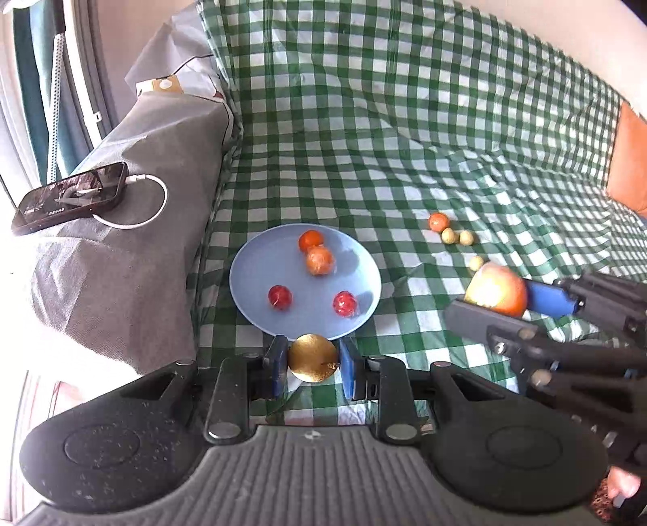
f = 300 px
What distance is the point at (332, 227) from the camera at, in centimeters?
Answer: 48.0
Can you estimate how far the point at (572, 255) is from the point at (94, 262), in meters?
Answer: 0.813
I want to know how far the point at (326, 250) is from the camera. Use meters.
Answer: 0.397
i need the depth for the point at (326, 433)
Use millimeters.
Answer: 60
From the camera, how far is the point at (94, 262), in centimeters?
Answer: 21.7
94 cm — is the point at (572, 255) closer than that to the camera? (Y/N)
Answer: Y
